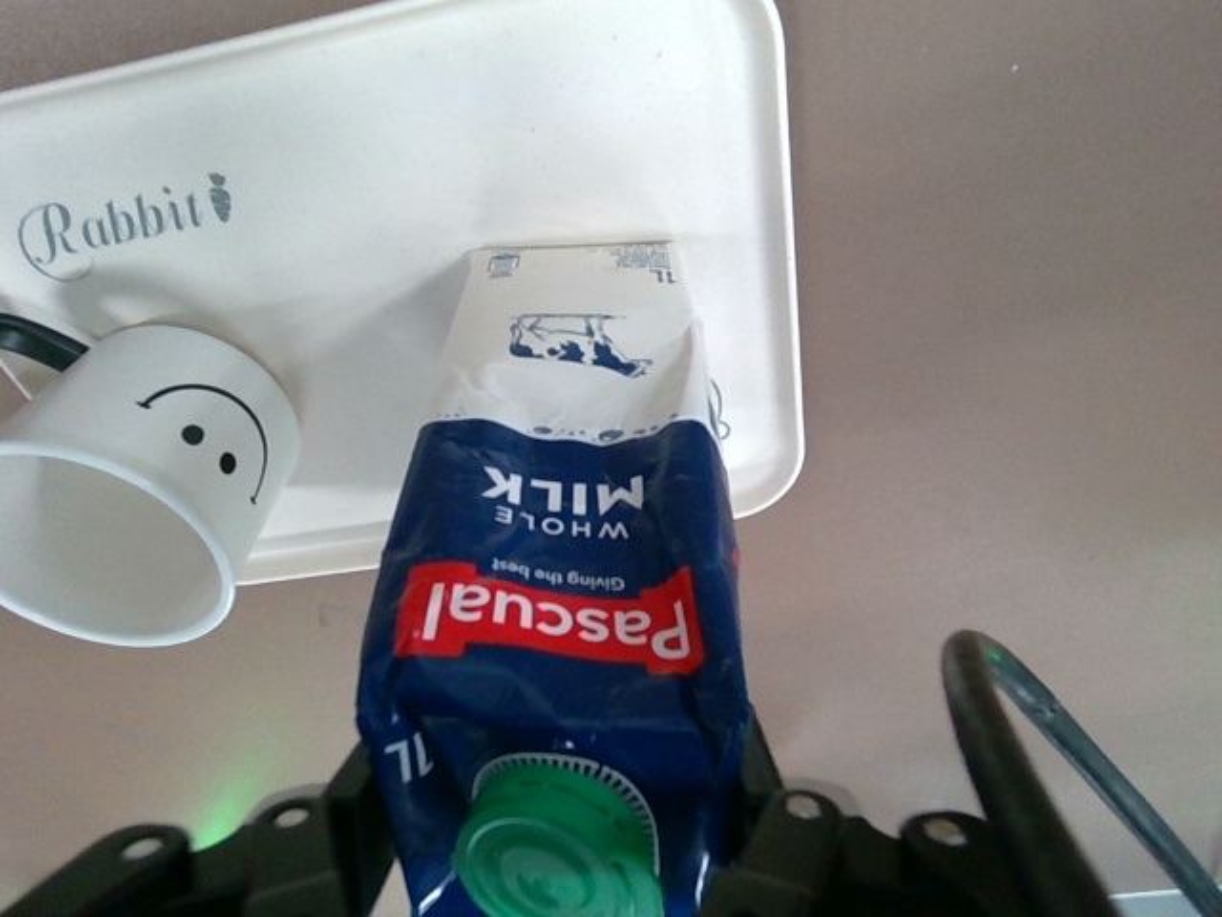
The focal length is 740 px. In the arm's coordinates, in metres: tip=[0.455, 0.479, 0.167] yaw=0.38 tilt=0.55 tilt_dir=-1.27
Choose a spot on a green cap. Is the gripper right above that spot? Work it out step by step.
Green cap: at (554, 845)
Where the gripper would land: (602, 352)
Gap right in the picture ≈ 0.002 m
Gap up in the picture ≈ 0.026 m (measured in the arm's xy plane; from this camera angle, the point appears below the landing spot)
Picture right, in the arm's axes = (cos(yaw), sin(yaw)) = (cos(0.38), sin(0.38)) = (0.929, 0.371)
Picture up, in the arm's axes = (-sin(yaw), cos(yaw)) = (-0.371, 0.929)
Move = gap right × picture right + gap up × picture up = 0.002 × (0.929, 0.371) + 0.026 × (-0.371, 0.929) = (-0.008, 0.025) m
New position = tip + move = (0.455, 0.479) + (-0.008, 0.025) = (0.447, 0.504) m
Distance to move = √((-0.008)² + 0.025²) = 0.026 m
Lined up (within 0.02 m)? 0.026 ≥ 0.02, so no
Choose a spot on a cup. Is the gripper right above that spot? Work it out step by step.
Cup: at (146, 467)
Where the gripper would land: (602, 352)
Gap right in the picture ≈ -0.140 m
Gap up in the picture ≈ 0.004 m
Picture right, in the arm's axes = (cos(yaw), sin(yaw)) = (cos(0.38), sin(0.38)) = (0.929, 0.371)
Picture up, in the arm's axes = (-sin(yaw), cos(yaw)) = (-0.371, 0.929)
Move = gap right × picture right + gap up × picture up = -0.140 × (0.929, 0.371) + 0.004 × (-0.371, 0.929) = (-0.132, -0.048) m
New position = tip + move = (0.455, 0.479) + (-0.132, -0.048) = (0.323, 0.431) m
Distance to move = √((-0.132)² + (-0.048)²) = 0.140 m
Lined up (within 0.02 m)? 0.140 ≥ 0.02, so no
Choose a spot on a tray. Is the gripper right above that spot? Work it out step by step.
Tray: at (281, 191)
Where the gripper would land: (602, 352)
Gap right in the picture ≈ -0.108 m
Gap up in the picture ≈ 0.066 m
Picture right, in the arm's axes = (cos(yaw), sin(yaw)) = (cos(0.38), sin(0.38)) = (0.929, 0.371)
Picture up, in the arm's axes = (-sin(yaw), cos(yaw)) = (-0.371, 0.929)
Move = gap right × picture right + gap up × picture up = -0.108 × (0.929, 0.371) + 0.066 × (-0.371, 0.929) = (-0.125, 0.021) m
New position = tip + move = (0.455, 0.479) + (-0.125, 0.021) = (0.330, 0.500) m
Distance to move = √((-0.125)² + 0.021²) = 0.127 m
Lined up (within 0.02 m)? 0.127 ≥ 0.02, so no
